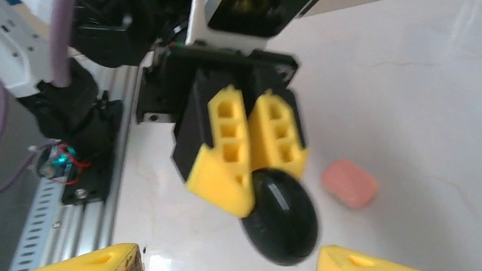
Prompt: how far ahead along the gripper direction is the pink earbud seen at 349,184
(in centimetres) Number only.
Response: 22.8

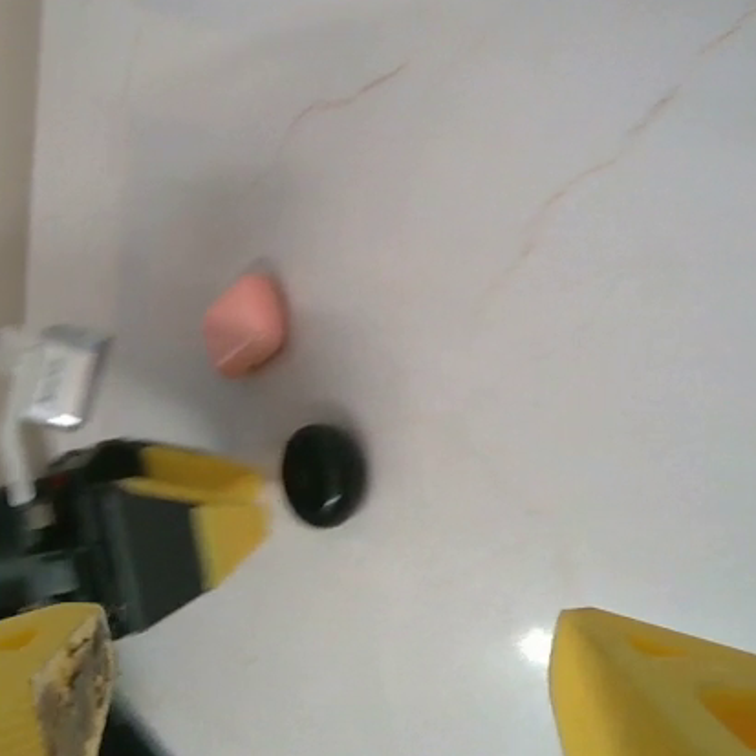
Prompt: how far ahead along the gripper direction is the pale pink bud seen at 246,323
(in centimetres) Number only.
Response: 27.5

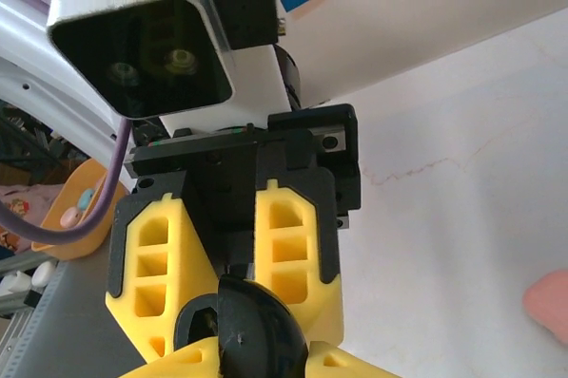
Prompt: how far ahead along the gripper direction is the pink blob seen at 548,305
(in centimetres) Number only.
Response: 14.8

